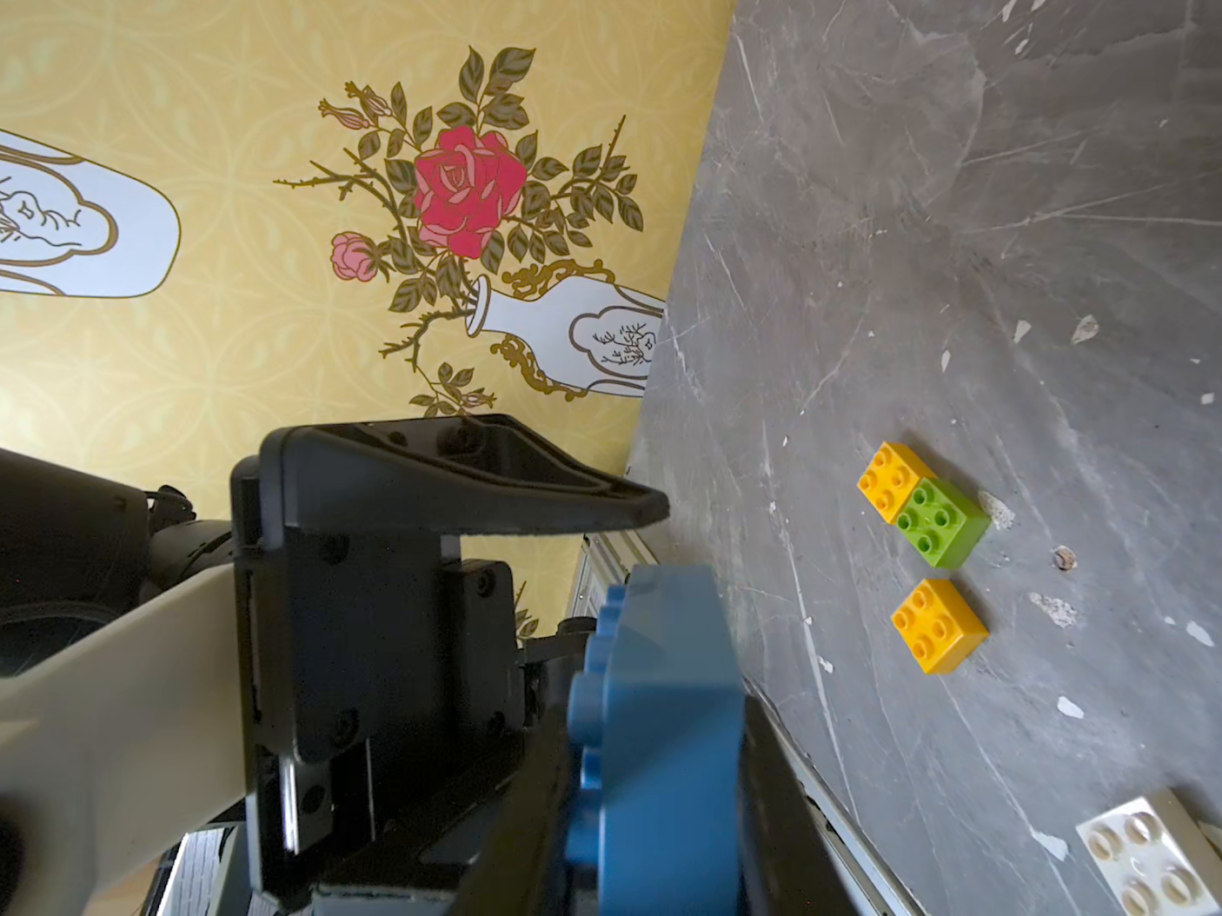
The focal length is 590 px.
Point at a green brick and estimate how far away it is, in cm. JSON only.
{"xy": [940, 519], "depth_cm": 29.6}
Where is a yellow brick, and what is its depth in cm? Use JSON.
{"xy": [934, 620], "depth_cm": 28.8}
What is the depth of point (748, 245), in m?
0.524
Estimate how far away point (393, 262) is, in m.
0.613
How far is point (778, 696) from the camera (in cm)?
40.8
